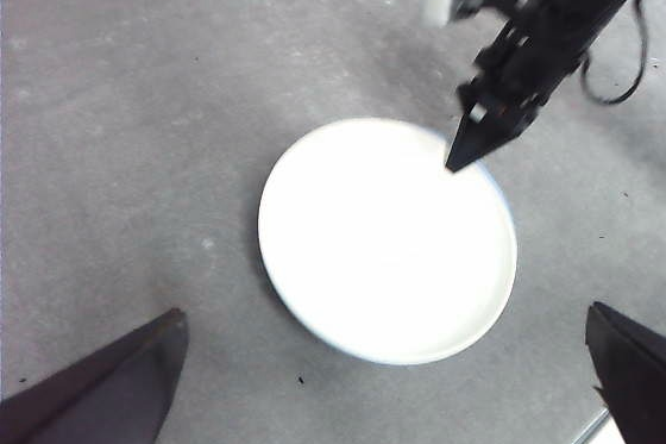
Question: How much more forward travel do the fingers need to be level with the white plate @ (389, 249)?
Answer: The white plate @ (389, 249) is 11.9 inches ahead.

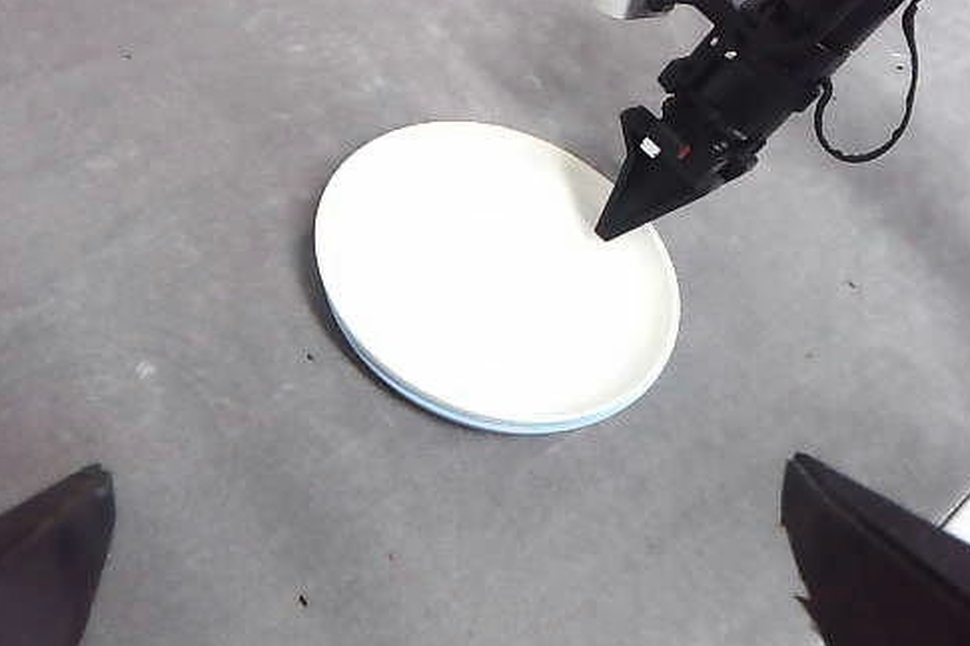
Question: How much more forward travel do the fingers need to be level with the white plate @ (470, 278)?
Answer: The white plate @ (470, 278) is 14.4 inches ahead.

